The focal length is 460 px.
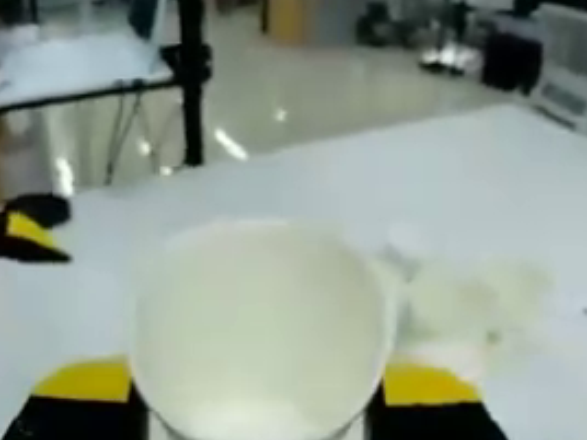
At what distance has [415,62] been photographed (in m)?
4.968

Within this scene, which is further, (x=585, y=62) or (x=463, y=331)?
(x=585, y=62)

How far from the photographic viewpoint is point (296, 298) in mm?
112

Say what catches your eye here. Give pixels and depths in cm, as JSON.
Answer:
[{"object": "white paper cup", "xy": [257, 346], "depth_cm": 11.3}]

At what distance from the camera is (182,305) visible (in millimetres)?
108

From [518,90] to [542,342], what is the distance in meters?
4.118

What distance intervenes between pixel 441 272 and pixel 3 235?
32.0 centimetres

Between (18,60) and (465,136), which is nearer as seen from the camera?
(18,60)

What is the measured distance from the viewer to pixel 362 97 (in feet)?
12.300

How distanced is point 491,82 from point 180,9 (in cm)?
413.7

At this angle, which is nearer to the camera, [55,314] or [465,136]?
[55,314]

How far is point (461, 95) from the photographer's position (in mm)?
3993

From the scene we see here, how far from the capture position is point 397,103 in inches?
143.86

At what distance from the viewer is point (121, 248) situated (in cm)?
49.1

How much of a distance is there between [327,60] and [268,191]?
4550mm

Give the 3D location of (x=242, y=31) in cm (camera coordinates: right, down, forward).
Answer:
(-64.5, -243.3, 563.7)

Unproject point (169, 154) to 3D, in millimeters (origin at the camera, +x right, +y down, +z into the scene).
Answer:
(-738, -387, 2688)

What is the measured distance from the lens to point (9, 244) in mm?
261
